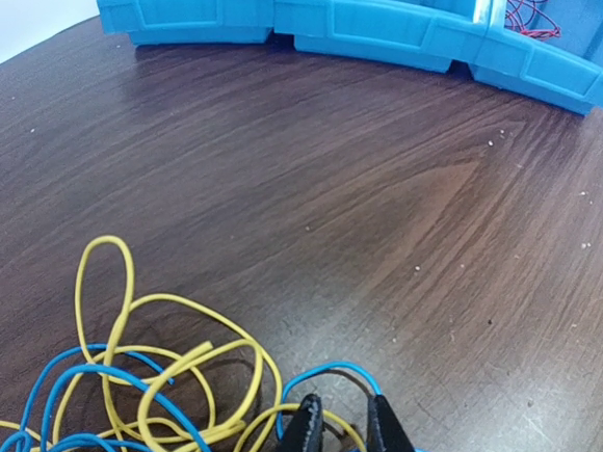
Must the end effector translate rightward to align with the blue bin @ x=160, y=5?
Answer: No.
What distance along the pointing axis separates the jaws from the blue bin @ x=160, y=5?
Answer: Estimated 193 mm.
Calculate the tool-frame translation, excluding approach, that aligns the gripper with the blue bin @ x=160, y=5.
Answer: Move the gripper 141 mm to the left and 157 mm up.
